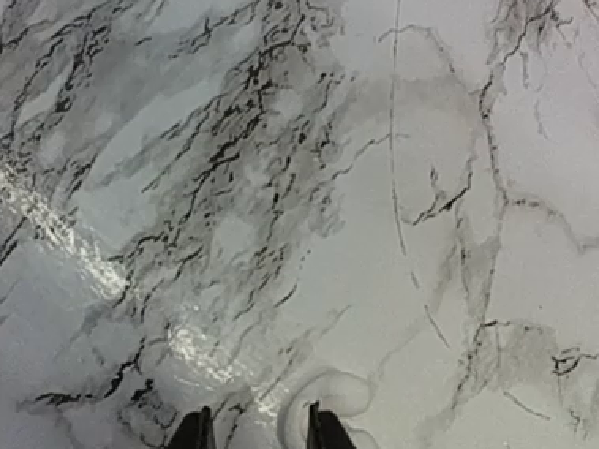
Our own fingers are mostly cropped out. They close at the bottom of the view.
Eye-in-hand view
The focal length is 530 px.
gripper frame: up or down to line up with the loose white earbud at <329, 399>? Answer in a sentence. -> For pointing at the loose white earbud at <329, 399>, the required vertical shift in the end effector's frame is down.
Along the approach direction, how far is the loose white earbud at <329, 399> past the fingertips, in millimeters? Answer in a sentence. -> To be level with the loose white earbud at <329, 399>, the gripper must still advance 28 mm.
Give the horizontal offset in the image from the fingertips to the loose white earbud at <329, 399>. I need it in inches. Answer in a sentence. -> Compared with the fingertips, the loose white earbud at <329, 399> sits off to the side by 0.7 in to the right.
